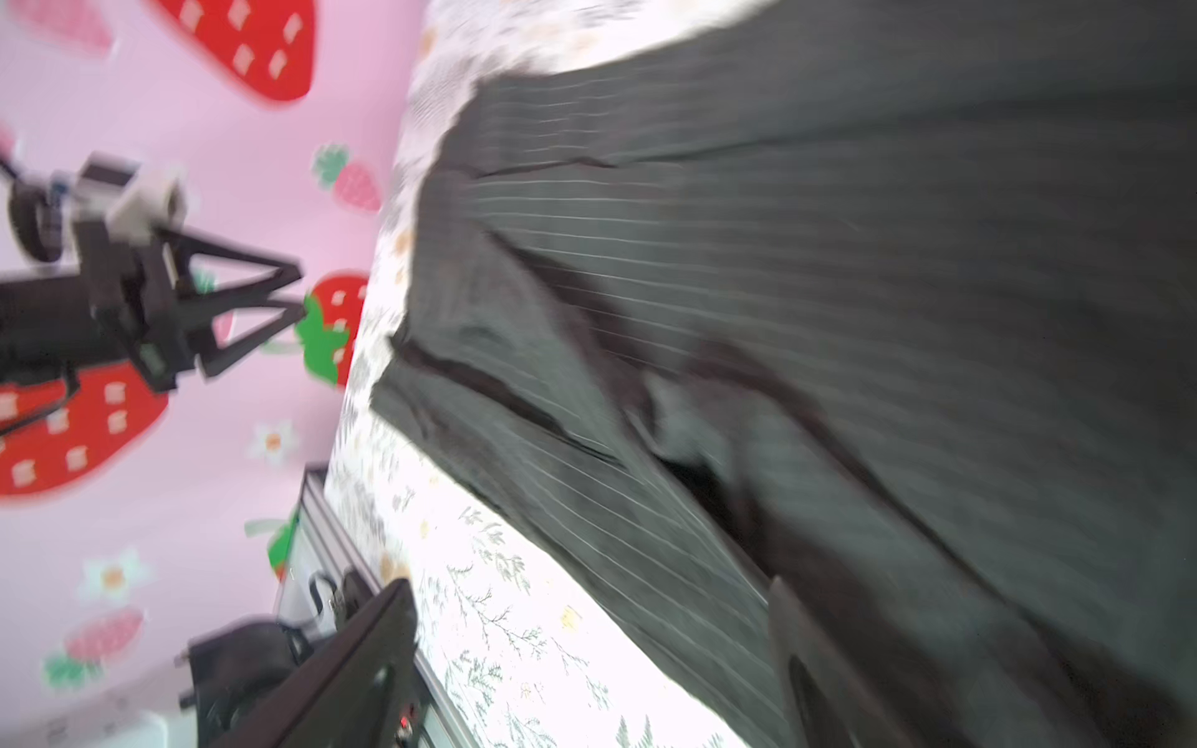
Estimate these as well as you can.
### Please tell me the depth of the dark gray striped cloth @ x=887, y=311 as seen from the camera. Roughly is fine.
19 cm

